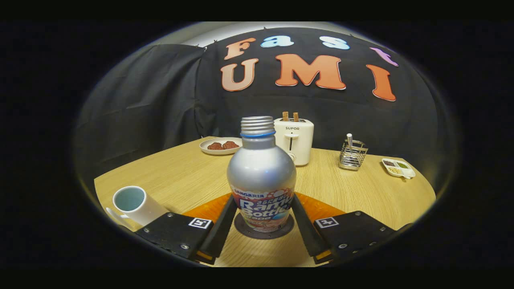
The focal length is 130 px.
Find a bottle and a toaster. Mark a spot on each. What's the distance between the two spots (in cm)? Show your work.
Bottle: at (261, 171), depth ≈ 9.7 cm
Toaster: at (295, 131), depth ≈ 37.7 cm
Gap across the image ≈ 12.9 cm
Depth gap = 37.7 − 9.7 = 28.0 cm
Total distance = √(gap across the image² + depth gap²) = √(12.9² + 28.0²) = 30.8 cm
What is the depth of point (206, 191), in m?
0.27
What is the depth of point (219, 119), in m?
0.83
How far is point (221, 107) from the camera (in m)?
0.78
